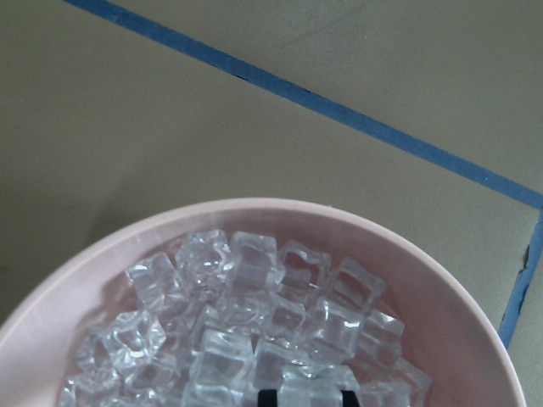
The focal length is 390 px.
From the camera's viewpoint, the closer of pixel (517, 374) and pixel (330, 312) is pixel (330, 312).
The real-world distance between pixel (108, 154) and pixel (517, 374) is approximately 280 millimetres.
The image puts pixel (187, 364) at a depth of 173 millimetres.
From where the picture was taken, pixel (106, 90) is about 222 millimetres away.
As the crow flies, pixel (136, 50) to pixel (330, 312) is 178 millimetres.
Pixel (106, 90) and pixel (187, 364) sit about 154 millimetres from each other.
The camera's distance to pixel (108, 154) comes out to 221 millimetres.
